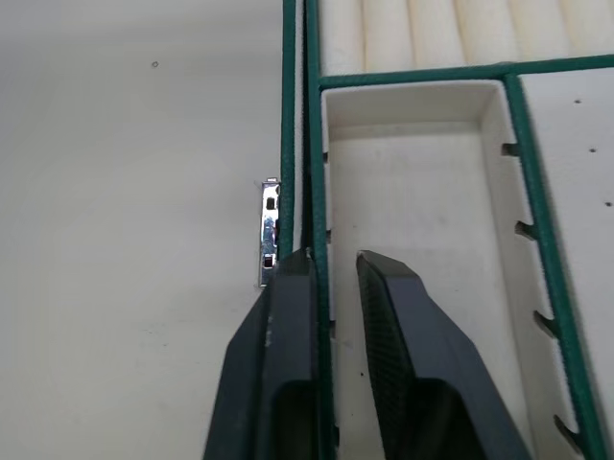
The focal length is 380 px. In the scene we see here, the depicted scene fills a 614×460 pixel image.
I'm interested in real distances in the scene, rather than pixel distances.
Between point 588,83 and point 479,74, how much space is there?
0.030 metres

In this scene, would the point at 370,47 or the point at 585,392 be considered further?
the point at 370,47

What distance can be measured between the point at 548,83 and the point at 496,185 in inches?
1.25

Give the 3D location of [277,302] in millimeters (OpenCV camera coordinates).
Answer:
(-5, 14, 70)

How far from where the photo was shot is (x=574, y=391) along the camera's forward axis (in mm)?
79

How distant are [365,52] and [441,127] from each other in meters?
0.035

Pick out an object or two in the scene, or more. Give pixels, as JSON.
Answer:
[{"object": "metal lock", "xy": [270, 231]}]

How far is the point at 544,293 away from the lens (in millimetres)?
89

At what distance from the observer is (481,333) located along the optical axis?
103 millimetres

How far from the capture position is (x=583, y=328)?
8.3cm

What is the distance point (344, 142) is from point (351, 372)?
0.071 metres

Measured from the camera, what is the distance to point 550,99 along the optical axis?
10.4 cm

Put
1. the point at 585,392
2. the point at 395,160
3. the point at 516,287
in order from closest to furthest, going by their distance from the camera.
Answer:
the point at 585,392 → the point at 516,287 → the point at 395,160

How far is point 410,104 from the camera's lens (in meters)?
0.115

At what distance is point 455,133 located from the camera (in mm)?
122

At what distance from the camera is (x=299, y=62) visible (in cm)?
11.2

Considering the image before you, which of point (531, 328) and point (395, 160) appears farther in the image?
point (395, 160)

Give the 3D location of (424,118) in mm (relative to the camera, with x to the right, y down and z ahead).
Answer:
(39, -36, 122)
